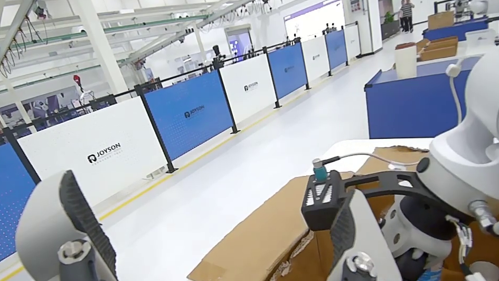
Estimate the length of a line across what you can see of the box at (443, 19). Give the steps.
Physical size ≈ 28.7 cm
Edge pixels: (427, 22), (454, 17)
Size in pixels = sqrt((454 - 427)^2 + (22 - 17)^2) = 27 px
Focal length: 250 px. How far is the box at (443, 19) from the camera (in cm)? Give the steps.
Distance from the camera = focal length * physical size / size in pixels = 250 * 28.7 / 27 = 265.7 cm
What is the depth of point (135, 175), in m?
3.076
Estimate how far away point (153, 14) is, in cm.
740.6
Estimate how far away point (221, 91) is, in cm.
364.4
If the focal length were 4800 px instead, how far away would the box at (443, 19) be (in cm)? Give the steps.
Distance from the camera = focal length * physical size / size in pixels = 4800 * 28.7 / 27 = 5102.2 cm
